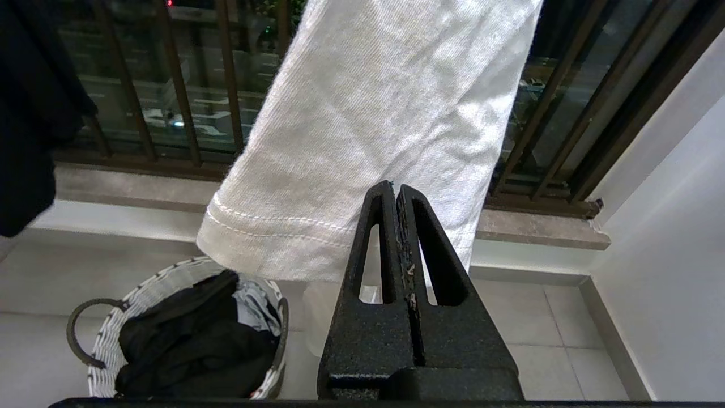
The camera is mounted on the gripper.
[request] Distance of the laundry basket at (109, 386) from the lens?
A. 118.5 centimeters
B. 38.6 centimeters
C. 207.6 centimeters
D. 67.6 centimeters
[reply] D
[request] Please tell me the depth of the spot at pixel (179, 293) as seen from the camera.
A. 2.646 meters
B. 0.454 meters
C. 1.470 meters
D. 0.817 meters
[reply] D
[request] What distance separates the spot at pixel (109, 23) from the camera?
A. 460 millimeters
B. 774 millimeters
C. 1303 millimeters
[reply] B
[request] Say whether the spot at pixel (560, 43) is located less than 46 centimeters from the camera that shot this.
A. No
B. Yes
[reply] A
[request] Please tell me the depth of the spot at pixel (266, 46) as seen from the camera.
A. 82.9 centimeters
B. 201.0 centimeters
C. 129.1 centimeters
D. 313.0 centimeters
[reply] A
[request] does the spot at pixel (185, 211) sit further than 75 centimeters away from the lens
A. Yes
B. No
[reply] A
